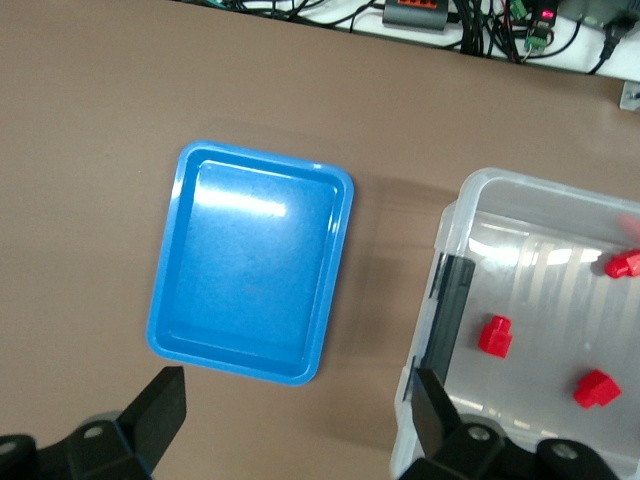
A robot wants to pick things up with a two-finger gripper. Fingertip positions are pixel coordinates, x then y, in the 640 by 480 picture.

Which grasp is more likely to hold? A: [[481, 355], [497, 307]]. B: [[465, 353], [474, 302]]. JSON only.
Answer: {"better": "A", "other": "misses"}

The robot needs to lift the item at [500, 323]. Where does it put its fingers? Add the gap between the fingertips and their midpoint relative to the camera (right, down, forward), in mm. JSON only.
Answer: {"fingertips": [[470, 349], [511, 315]], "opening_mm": 81, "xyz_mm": [255, 134, 586]}

